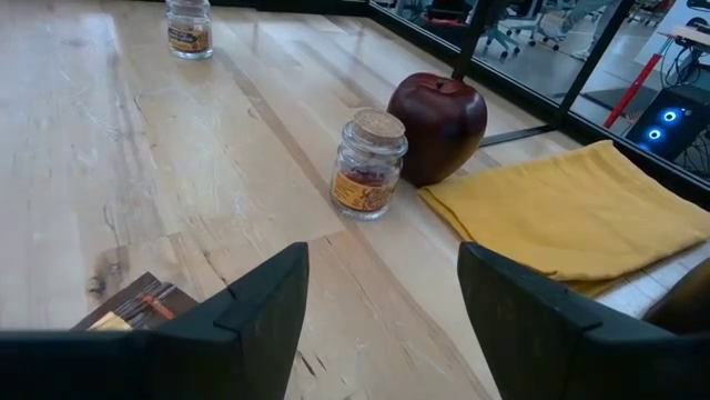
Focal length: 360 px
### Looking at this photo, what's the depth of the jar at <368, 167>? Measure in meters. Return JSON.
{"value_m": 0.205}

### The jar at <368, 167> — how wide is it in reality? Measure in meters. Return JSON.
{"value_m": 0.039}

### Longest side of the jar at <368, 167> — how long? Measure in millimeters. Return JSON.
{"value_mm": 66}

